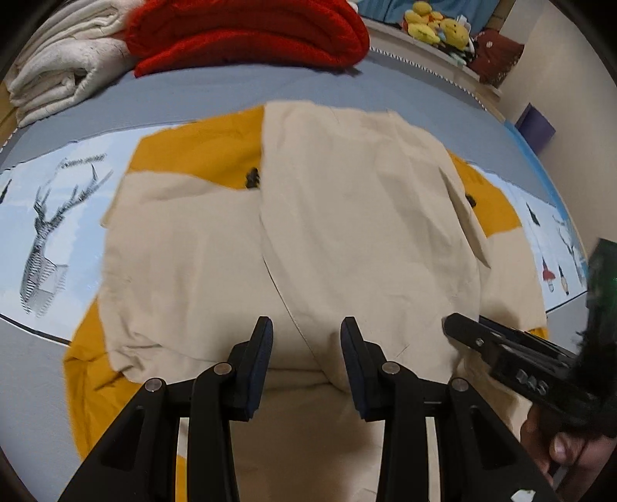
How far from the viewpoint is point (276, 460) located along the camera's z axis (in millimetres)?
126

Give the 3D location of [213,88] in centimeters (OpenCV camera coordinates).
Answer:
(-17.4, -32.1, 32.8)

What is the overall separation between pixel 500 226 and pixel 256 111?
1.317 feet

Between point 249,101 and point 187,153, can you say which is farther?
point 249,101

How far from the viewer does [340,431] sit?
14.4cm

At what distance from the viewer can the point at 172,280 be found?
15.5 cm

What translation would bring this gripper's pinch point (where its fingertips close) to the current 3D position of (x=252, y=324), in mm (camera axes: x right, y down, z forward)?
(-39, 10, 33)

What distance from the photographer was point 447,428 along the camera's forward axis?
0.173 ft

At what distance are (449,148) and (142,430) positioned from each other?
0.561m

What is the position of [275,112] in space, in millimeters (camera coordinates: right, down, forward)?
(-33, -157, 211)

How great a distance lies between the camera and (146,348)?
132 millimetres

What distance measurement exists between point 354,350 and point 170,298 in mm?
133

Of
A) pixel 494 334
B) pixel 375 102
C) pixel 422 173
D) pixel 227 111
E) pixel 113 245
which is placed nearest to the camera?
pixel 494 334

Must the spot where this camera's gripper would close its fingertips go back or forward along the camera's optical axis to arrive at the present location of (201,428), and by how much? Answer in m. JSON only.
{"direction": "back", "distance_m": 0.082}

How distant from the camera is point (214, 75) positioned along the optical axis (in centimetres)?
35.6

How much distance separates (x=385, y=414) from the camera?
0.066 meters

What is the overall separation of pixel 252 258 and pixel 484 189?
1.353 feet

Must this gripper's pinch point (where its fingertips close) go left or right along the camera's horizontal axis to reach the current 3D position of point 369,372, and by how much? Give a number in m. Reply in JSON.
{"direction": "right", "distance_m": 0.023}

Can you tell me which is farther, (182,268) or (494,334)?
(182,268)

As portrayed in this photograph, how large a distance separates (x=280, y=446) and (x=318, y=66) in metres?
0.678

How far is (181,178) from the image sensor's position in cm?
18.7

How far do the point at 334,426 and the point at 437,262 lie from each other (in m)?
0.158

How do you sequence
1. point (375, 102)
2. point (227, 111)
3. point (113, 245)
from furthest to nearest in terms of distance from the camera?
point (375, 102) > point (227, 111) > point (113, 245)

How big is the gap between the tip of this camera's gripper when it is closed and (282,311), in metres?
0.040

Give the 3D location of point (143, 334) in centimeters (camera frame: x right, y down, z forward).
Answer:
(-11.7, 5.2, 13.4)

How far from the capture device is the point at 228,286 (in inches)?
6.65
